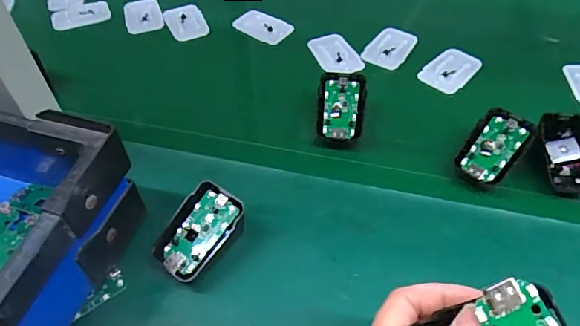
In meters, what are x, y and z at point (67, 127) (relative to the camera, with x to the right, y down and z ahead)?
(-0.153, -0.025, 0.313)

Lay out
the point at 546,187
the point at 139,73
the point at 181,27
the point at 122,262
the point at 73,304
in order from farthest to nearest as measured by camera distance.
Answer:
the point at 139,73
the point at 181,27
the point at 546,187
the point at 122,262
the point at 73,304

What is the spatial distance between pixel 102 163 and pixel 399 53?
0.350 m

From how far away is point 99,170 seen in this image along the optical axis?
0.296 metres

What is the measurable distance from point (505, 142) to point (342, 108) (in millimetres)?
142

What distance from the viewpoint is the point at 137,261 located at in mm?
348

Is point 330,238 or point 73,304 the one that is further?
point 330,238

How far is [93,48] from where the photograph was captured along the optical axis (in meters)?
0.730

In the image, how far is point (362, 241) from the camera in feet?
1.161

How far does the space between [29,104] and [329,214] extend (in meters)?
0.257

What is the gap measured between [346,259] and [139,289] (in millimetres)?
154

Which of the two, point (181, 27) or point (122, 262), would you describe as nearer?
point (122, 262)

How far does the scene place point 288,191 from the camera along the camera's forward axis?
1.290 feet

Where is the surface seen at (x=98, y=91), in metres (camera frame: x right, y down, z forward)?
(-0.318, -0.118, 0.756)

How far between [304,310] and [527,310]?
0.159m

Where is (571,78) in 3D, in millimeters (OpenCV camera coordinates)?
(293, -88, 486)

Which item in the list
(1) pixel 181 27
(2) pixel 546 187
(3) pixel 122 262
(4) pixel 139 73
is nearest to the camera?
(3) pixel 122 262

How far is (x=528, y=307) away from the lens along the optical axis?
0.198m

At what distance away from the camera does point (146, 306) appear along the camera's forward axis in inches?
12.76

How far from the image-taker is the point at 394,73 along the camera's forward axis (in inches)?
19.64

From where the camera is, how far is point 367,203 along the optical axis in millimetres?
376

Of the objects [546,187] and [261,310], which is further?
[546,187]

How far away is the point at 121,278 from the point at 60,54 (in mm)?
473
